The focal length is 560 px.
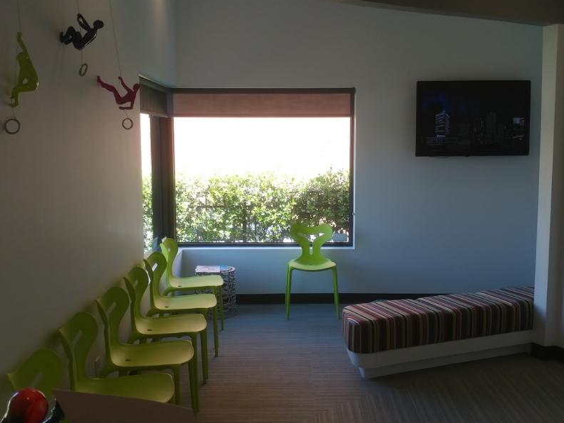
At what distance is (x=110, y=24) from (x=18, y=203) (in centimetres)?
171

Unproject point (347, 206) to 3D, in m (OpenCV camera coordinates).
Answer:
(0.70, -0.06, 6.09)

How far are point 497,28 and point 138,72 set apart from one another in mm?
3663

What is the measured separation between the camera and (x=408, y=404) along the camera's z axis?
371cm

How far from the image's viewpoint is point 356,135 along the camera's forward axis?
19.1 feet

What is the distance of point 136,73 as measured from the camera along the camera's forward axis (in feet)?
14.1

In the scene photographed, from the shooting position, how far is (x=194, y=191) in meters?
6.04

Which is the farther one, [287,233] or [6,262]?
[287,233]

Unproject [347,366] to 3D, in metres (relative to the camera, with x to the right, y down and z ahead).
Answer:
(0.50, 1.19, 4.35)

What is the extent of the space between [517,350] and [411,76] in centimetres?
284

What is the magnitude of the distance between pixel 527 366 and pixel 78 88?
12.1 feet

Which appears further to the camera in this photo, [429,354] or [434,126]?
[434,126]

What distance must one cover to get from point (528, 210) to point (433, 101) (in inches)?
61.2

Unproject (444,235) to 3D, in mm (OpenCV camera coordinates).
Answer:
(1718, 252, 5932)

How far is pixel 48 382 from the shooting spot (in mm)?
2394

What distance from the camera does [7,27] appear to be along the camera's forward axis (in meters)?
2.28

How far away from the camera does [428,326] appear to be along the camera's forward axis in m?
4.16

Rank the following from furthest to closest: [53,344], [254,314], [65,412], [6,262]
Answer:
[254,314], [53,344], [6,262], [65,412]

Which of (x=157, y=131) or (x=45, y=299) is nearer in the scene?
(x=45, y=299)

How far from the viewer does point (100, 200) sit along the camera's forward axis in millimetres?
3441

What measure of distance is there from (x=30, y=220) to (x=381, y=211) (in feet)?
13.2

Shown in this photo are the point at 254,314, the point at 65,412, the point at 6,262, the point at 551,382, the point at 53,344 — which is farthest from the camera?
the point at 254,314

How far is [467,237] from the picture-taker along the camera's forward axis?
5.93 m
